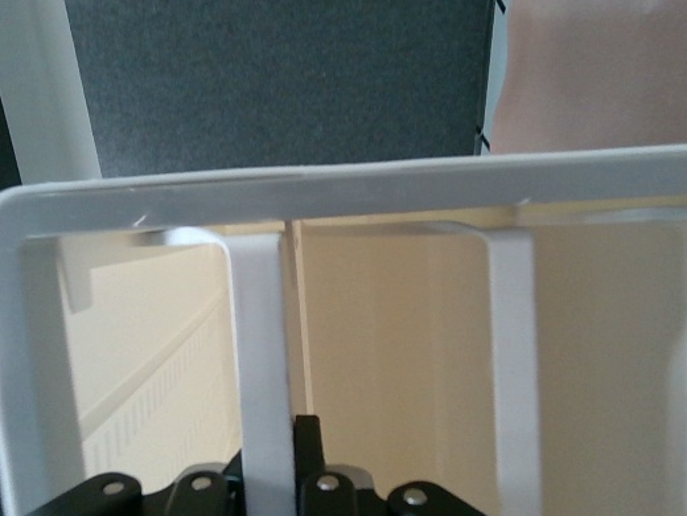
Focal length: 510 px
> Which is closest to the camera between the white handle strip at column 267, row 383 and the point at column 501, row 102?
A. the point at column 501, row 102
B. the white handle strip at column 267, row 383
B.
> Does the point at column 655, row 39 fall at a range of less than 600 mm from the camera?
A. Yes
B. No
A.
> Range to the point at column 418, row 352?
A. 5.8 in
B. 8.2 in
B.
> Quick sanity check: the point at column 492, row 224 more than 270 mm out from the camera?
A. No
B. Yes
A.
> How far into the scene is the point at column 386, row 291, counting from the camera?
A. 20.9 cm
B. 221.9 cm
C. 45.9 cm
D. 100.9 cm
A.
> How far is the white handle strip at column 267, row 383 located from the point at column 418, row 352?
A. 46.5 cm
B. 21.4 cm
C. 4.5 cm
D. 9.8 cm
D.
